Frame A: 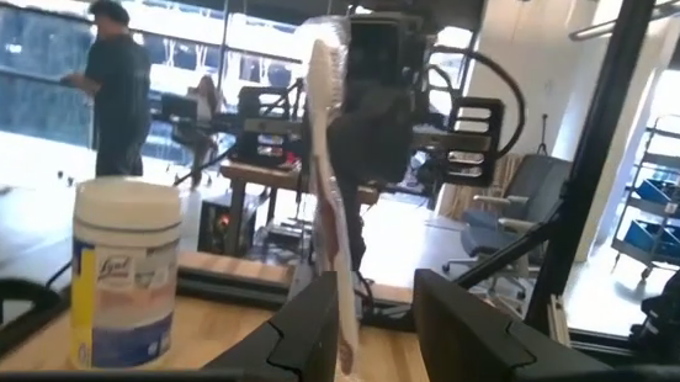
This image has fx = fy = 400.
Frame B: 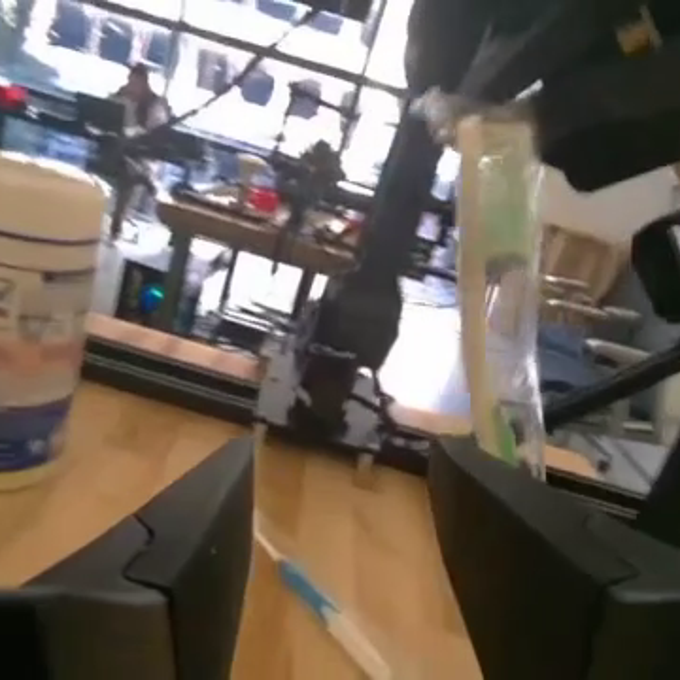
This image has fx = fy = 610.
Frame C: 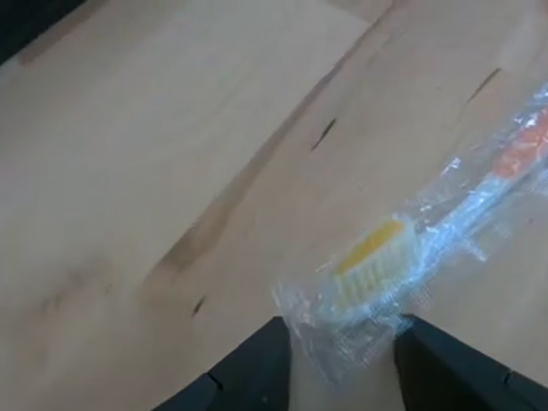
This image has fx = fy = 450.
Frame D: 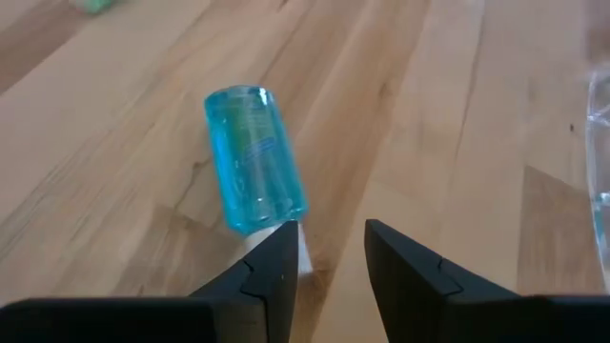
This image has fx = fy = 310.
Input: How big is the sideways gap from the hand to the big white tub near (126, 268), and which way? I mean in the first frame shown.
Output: 23.4 centimetres to the left
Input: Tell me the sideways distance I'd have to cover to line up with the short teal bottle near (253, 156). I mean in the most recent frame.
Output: 3.3 centimetres to the left
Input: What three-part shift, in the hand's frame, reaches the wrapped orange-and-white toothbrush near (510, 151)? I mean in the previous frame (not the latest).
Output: 4.8 centimetres to the right, 3.9 centimetres up and 3.3 centimetres forward
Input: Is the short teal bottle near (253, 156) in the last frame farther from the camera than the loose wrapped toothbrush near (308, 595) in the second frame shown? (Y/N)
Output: N
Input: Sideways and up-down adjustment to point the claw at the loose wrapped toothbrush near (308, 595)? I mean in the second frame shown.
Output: 0.0 centimetres to the left and 23.4 centimetres down
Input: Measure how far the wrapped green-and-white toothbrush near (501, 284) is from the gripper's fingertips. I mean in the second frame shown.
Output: 5.5 centimetres
